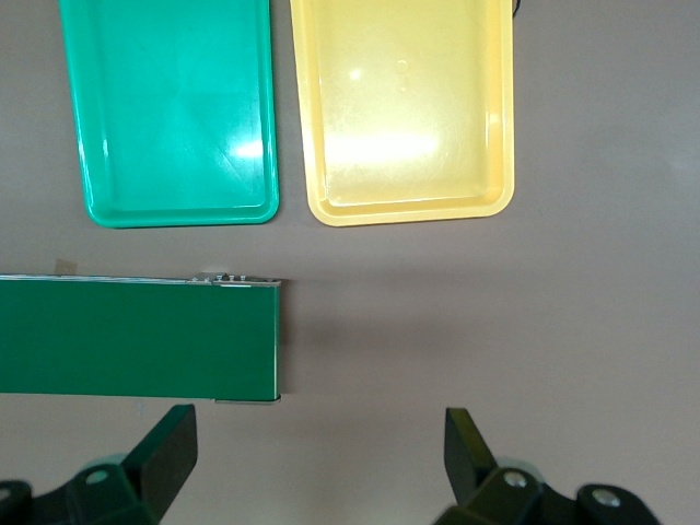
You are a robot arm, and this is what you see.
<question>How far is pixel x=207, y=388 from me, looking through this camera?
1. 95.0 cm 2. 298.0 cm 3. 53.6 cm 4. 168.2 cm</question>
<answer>3.</answer>
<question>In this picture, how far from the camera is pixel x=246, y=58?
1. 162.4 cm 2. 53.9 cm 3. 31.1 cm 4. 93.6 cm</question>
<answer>2.</answer>
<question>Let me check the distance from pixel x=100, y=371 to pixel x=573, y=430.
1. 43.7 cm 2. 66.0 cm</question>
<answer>2.</answer>
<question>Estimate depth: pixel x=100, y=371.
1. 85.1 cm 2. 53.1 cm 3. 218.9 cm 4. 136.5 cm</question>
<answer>2.</answer>
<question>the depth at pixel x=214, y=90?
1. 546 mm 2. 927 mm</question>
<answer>1.</answer>
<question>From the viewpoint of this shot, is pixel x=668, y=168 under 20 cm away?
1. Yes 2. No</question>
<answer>2.</answer>
